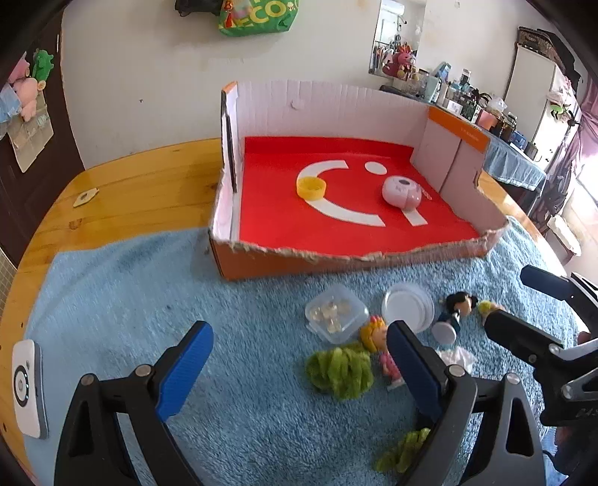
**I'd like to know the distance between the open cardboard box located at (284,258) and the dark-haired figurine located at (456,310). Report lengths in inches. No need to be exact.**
around 5 inches

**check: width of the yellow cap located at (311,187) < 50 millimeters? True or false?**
true

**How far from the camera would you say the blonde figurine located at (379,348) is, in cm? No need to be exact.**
around 13 centimeters

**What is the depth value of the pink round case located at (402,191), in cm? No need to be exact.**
around 22 centimeters

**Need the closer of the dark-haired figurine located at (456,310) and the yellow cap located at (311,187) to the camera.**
the dark-haired figurine

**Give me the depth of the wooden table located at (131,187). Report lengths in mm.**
around 249 millimeters

